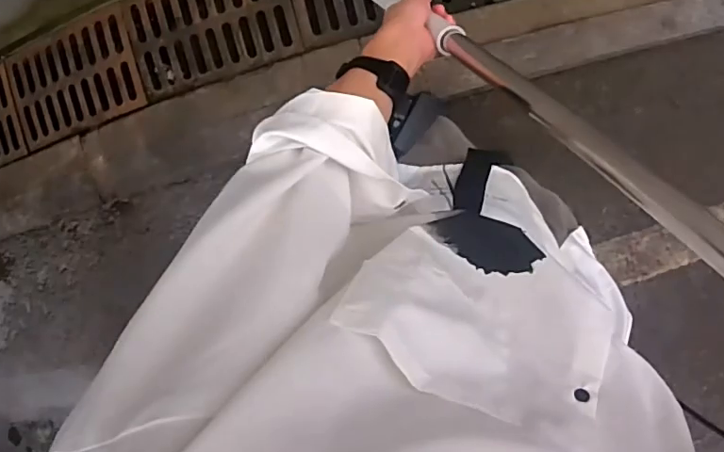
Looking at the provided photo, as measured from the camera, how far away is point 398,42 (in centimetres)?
55.3

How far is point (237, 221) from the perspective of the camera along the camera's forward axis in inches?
12.86

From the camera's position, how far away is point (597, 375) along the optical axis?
0.376 m

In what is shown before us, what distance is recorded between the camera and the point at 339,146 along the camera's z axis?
0.405 meters

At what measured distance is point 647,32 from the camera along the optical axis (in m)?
1.434

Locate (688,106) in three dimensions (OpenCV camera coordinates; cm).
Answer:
(97.8, -35.3, 151.1)

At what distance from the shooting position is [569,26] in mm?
1467

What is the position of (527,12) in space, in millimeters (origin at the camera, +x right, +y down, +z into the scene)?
(440, -583, 1448)

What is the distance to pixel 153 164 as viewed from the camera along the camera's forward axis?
1543 millimetres

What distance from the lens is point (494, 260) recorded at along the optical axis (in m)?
0.446

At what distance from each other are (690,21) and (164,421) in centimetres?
173.8

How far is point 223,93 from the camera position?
1600mm

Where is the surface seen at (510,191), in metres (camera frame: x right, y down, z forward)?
(0.164, -0.037, 0.624)

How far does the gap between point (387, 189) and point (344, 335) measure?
0.166 metres
